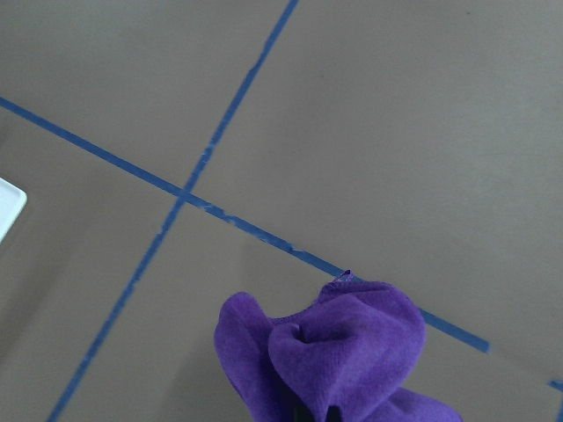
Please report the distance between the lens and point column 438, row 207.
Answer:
39.7 cm
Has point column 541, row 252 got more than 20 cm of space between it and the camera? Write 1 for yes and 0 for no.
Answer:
1
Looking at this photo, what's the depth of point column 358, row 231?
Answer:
40.0 cm
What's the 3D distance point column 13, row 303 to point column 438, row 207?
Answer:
44.4 cm
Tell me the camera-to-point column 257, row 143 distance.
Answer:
43.9 cm
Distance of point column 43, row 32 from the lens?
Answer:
51.5 cm
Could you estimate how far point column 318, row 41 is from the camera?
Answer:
46.4 cm
